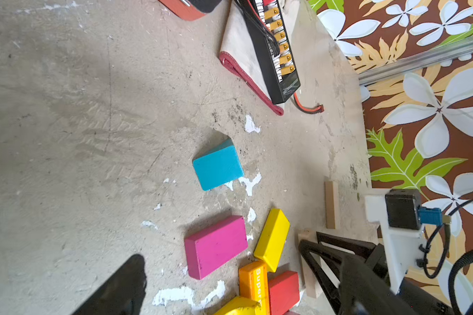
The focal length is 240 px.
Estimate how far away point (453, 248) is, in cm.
58.3
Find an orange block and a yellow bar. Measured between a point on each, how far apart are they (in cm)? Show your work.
Orange block: at (252, 274), depth ≈ 23.0 cm
Yellow bar: at (276, 227), depth ≈ 27.2 cm
Offset in the image plane ≈ 3.9 cm
Depth offset = 27.2 − 23.0 = 4.2 cm
Distance = √(offset in the image plane² + depth offset²) = √(3.9² + 4.2²) = 5.7 cm
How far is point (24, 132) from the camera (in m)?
0.131
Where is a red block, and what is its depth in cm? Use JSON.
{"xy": [283, 286], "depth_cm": 26.5}
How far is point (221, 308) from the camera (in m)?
0.211
